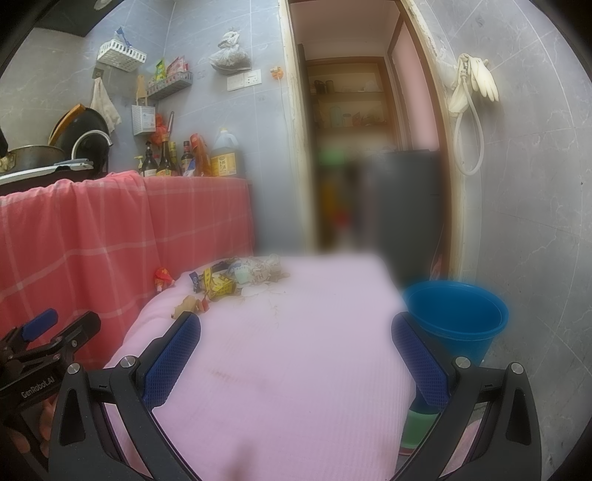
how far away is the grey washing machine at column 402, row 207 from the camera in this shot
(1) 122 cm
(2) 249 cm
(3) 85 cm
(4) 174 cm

(1) 122 cm

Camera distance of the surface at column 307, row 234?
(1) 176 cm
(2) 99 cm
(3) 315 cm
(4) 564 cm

(2) 99 cm

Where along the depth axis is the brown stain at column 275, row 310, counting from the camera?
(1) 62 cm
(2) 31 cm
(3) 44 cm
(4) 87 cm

(2) 31 cm

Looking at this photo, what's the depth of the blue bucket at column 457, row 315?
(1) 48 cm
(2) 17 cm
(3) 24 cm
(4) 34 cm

(1) 48 cm

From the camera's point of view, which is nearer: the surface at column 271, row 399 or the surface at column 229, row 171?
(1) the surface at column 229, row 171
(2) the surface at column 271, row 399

(2) the surface at column 271, row 399

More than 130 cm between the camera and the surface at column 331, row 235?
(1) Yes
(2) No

(1) Yes

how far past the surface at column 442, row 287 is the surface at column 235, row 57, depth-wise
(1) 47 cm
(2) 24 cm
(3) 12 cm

(2) 24 cm

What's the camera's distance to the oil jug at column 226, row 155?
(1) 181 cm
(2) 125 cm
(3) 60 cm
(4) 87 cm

(4) 87 cm

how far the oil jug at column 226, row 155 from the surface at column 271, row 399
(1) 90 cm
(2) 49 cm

(1) 90 cm

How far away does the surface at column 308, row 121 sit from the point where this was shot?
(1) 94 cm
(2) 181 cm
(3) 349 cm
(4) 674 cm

(1) 94 cm

